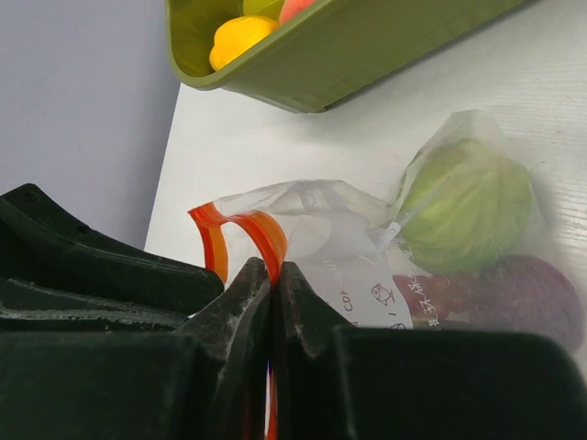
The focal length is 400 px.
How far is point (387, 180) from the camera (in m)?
0.406
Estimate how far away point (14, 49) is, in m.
0.527
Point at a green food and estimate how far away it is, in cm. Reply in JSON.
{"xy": [469, 201], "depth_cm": 29.8}
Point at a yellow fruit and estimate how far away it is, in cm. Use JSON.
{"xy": [242, 32], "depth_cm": 37.7}
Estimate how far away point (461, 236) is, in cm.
29.9
